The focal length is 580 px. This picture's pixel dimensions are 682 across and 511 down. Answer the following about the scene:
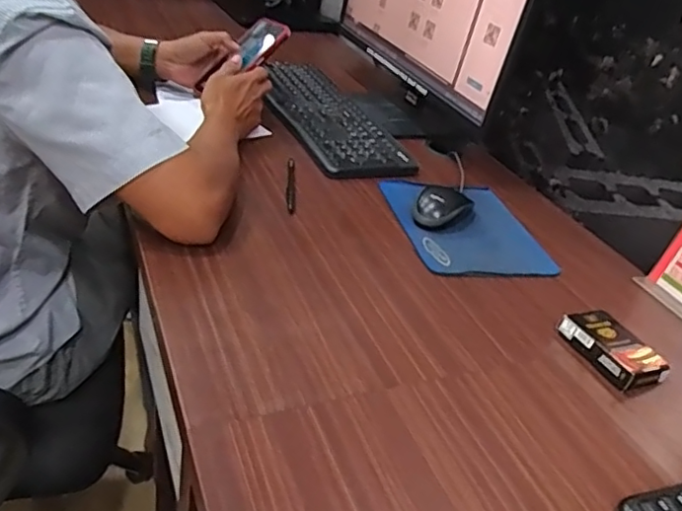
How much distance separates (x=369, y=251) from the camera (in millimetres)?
675

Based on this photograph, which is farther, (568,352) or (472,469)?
(568,352)

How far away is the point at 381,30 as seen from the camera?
41.87 inches

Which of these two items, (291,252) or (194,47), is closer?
(291,252)

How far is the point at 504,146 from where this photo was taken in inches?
39.51

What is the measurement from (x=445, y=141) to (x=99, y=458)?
0.747 metres

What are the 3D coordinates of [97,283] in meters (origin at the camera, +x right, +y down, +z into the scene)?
(-0.376, 0.043, 0.879)

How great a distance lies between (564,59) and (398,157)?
0.288m

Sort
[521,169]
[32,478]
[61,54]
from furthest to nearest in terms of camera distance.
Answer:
[521,169] > [32,478] > [61,54]

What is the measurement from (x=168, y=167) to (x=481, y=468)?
15.74 inches

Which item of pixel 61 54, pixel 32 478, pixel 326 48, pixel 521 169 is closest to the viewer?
pixel 61 54

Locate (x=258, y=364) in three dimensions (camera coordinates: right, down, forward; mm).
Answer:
(-72, 94, 497)

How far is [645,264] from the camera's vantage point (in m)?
0.775

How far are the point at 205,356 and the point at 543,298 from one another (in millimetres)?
382

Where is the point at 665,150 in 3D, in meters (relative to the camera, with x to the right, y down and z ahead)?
(0.411, -0.133, 0.748)

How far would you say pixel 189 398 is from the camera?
1.512ft

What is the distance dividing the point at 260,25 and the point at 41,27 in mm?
485

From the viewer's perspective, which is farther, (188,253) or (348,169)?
(348,169)

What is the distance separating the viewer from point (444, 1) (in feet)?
2.996

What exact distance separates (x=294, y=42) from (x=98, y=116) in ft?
3.208

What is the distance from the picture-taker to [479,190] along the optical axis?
84.8 cm

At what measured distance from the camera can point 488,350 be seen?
22.36 inches

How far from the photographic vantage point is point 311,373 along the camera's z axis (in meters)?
0.498
